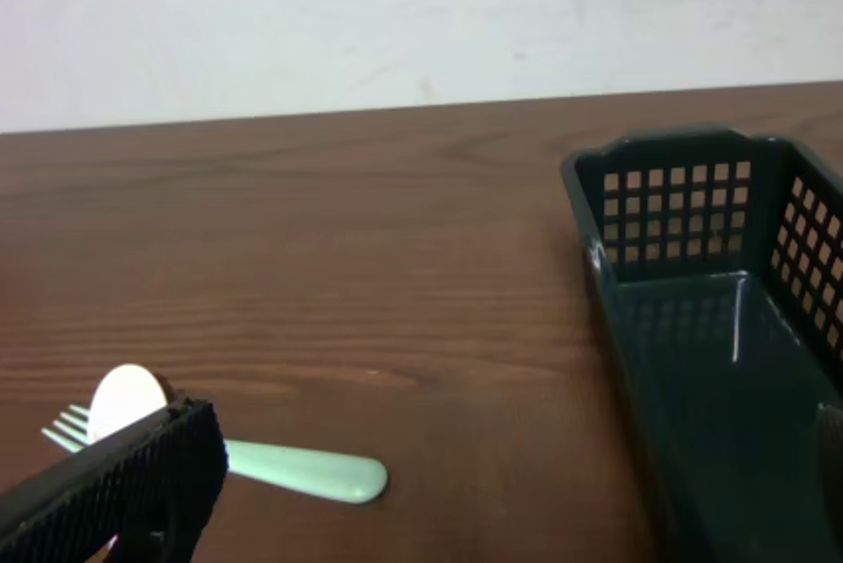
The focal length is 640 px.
Which way, right or left, should the white spoon bowl @ (127,400) be shifted to be centred horizontally in the image?
right
Which lateral direction should the end effector move to get clear of the mint handle?
right
Would the fingertips undershoot the mint handle if the gripper advanced 30 centimeters? (yes/no)
No
After a forward step of 20 centimeters, would the gripper's fingertips sit beyond the white spoon bowl @ (127,400)? (yes/no)
Yes
